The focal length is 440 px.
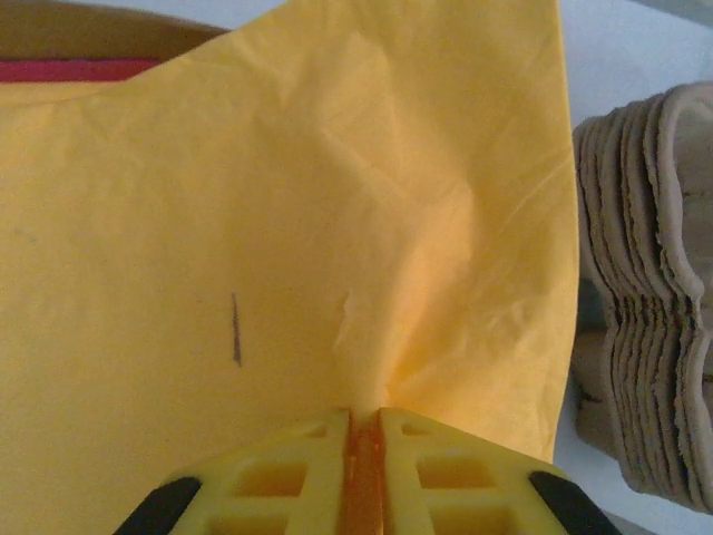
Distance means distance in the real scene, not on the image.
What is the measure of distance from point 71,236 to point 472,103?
0.444 feet

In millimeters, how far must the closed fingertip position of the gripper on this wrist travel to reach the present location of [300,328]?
62

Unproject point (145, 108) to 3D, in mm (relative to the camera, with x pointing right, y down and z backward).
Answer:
(-70, -52, -144)

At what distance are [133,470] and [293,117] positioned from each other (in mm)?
126

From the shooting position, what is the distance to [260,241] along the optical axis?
0.502ft

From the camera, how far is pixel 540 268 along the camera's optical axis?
134 mm

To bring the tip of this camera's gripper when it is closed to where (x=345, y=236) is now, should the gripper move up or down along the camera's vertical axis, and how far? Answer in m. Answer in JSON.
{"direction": "up", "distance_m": 0.045}

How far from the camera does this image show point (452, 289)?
0.135m

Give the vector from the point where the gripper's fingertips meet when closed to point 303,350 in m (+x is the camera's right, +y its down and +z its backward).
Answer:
(-0.020, -0.007, -0.054)

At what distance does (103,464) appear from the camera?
139mm

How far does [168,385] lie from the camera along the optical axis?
14.7cm

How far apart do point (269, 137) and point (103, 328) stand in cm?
8.3

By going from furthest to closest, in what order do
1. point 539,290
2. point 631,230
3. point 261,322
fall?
point 631,230 → point 261,322 → point 539,290

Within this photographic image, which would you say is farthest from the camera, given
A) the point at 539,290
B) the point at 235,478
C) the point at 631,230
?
the point at 631,230

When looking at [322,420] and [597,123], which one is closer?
[322,420]

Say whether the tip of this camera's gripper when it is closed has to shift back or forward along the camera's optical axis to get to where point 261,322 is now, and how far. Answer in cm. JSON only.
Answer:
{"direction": "forward", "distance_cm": 6.0}

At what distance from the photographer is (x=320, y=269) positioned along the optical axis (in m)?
0.147

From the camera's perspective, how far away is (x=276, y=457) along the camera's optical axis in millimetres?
71

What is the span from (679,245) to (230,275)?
19.3 cm

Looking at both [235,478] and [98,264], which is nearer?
[235,478]

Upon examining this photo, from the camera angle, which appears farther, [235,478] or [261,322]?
[261,322]

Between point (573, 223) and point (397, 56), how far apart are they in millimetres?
78

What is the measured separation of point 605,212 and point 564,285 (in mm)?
106

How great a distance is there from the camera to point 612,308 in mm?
238

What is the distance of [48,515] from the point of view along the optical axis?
133mm

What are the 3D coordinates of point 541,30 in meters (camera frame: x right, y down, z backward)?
(0.060, -0.076, -0.140)

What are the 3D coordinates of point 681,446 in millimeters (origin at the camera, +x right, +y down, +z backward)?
(154, 85, -206)
